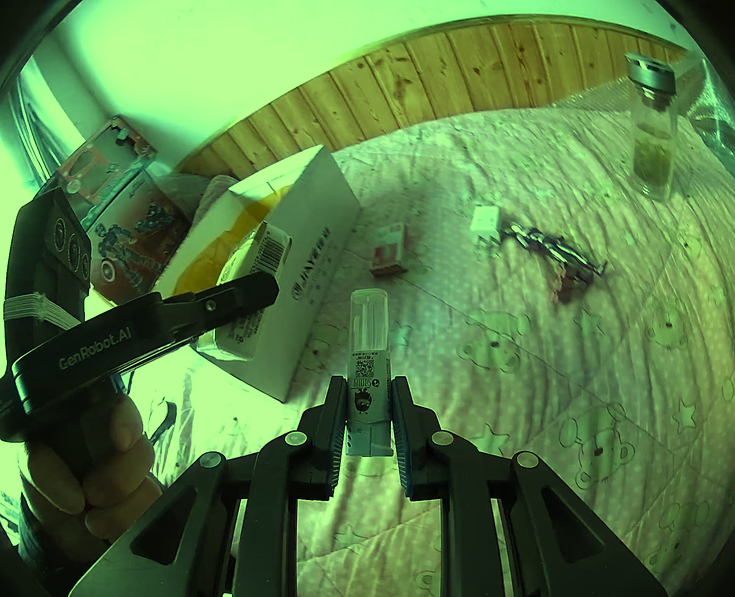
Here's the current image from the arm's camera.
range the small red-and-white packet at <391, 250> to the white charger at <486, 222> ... 109 mm
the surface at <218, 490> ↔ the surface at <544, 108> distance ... 721 mm
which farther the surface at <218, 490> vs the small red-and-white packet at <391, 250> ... the small red-and-white packet at <391, 250>
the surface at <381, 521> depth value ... 167 mm
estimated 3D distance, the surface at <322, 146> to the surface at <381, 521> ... 415 mm
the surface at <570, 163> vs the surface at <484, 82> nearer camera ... the surface at <570, 163>
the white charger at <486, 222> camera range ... 266 mm
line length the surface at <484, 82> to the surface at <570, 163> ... 297 mm
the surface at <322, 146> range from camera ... 328 mm
